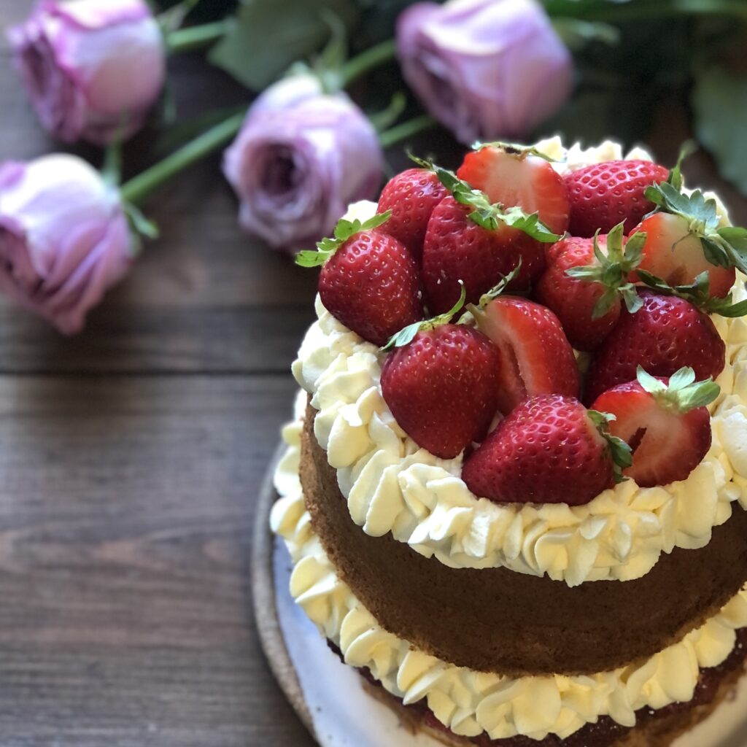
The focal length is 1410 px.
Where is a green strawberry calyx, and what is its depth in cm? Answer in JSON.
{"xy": [488, 208], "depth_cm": 34.6}
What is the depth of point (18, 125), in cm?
57.9
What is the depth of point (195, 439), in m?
0.50
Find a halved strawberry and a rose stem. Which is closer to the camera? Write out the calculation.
Halved strawberry: pixel (662, 424), depth: about 33.0 cm
Rose stem: pixel (181, 160), depth: about 53.6 cm
Comparison: 33.0 < 53.6
Closer: halved strawberry
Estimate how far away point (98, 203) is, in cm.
49.7
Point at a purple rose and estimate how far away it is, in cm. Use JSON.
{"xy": [301, 162], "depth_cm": 49.1}
